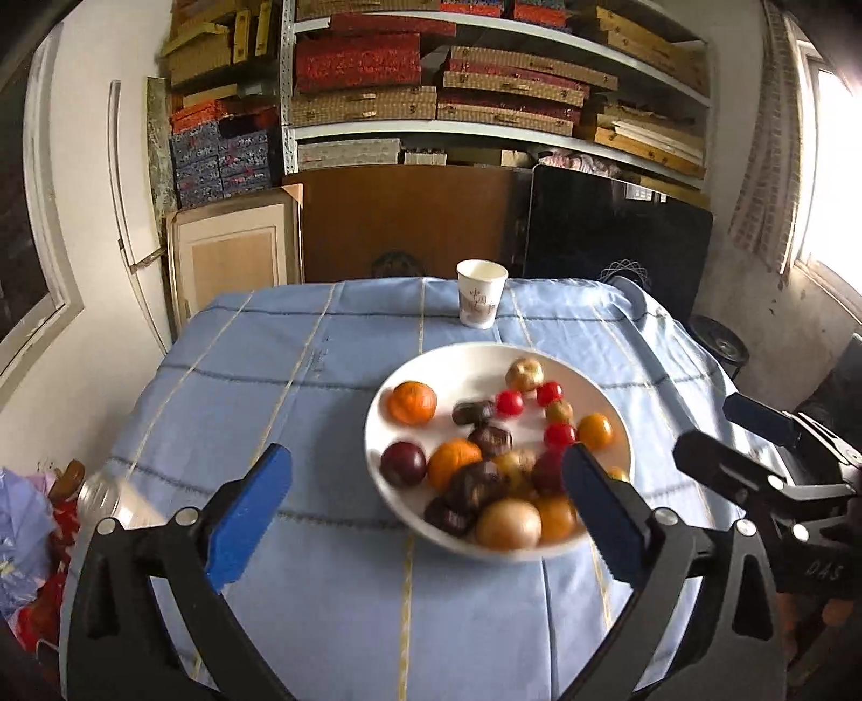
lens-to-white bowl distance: 38 cm
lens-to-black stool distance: 111 cm
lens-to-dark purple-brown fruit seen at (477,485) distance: 22 cm
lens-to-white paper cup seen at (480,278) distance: 46 cm
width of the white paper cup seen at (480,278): 6 cm
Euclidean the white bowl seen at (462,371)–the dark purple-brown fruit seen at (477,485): 18 cm
